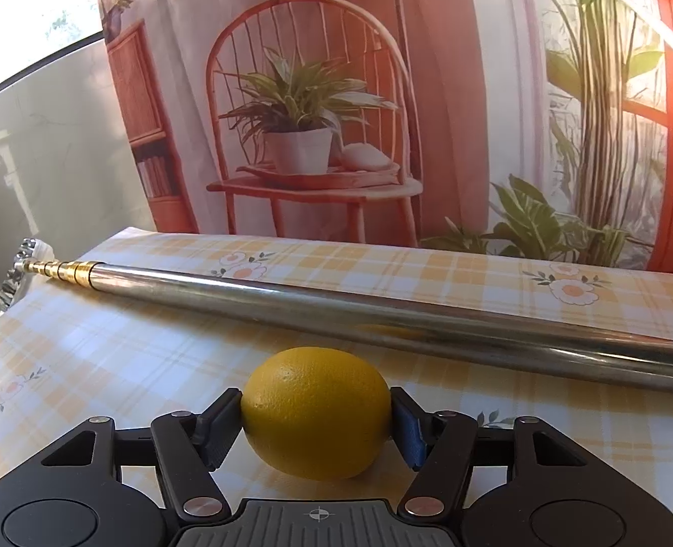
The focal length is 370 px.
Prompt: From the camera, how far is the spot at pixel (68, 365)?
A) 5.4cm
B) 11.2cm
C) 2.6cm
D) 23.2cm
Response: D)

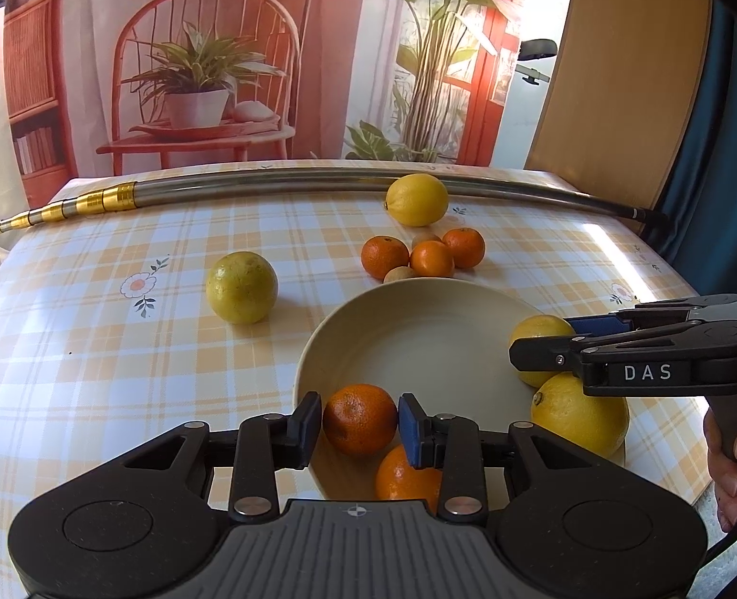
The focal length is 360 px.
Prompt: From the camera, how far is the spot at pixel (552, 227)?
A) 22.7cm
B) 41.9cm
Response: B)

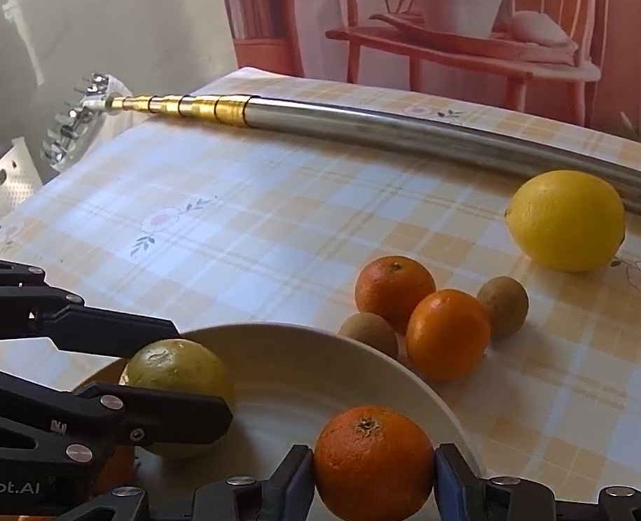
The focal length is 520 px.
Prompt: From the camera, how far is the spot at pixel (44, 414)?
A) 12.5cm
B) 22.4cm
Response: A)

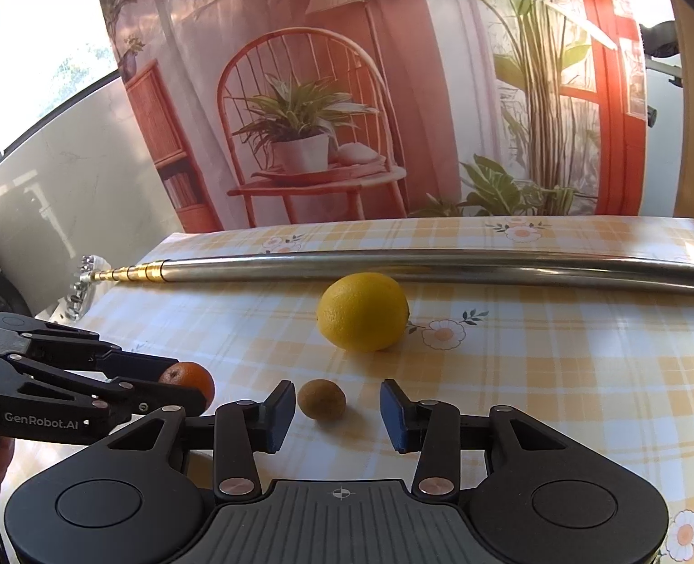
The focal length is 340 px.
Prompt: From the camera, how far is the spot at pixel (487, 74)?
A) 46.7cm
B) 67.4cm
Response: A)

